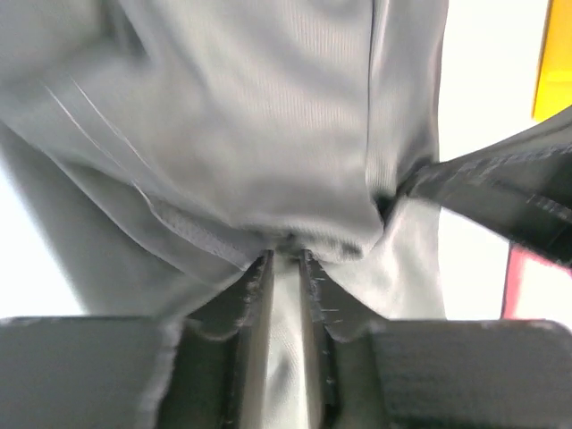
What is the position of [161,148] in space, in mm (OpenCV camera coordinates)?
(-43, -22, 119)

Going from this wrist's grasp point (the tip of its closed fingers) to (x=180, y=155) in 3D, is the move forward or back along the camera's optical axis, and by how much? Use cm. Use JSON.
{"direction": "back", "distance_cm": 2.6}

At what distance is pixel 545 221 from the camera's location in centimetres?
15.8

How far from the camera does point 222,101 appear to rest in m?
0.127

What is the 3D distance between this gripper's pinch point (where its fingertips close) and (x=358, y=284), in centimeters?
7.1

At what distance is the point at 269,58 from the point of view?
0.131m

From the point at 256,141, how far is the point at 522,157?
0.386ft

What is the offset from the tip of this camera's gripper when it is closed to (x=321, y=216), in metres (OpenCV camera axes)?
(0.018, -0.016, 0.012)

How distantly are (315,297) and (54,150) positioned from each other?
0.288ft

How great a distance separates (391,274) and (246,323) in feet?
0.523

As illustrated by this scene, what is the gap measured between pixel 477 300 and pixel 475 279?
4.0cm

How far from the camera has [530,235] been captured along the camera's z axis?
0.161 meters

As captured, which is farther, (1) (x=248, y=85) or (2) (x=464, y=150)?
(2) (x=464, y=150)

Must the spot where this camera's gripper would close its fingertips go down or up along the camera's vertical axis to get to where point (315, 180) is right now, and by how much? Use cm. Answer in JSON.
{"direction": "up", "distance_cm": 3.3}

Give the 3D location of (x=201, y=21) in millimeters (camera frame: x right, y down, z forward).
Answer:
(-28, -63, 113)

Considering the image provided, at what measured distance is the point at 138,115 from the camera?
11.3cm

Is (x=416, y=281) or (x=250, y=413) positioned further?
(x=416, y=281)

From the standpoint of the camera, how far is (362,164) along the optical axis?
17.3 cm

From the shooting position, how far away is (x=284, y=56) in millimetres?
134

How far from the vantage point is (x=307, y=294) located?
9.7 cm

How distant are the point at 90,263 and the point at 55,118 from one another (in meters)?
0.048

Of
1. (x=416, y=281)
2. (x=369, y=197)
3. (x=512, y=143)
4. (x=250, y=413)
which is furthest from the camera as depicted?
(x=416, y=281)

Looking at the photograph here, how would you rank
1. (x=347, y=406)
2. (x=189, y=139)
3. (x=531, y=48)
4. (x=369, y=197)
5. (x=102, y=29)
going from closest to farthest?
(x=347, y=406)
(x=102, y=29)
(x=189, y=139)
(x=369, y=197)
(x=531, y=48)

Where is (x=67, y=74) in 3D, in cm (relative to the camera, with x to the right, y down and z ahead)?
(-6.4, -4.1, 10.1)

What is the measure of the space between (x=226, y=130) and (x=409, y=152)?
11.2 centimetres

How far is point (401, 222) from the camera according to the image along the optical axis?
0.208 meters

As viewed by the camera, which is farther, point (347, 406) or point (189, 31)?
point (189, 31)
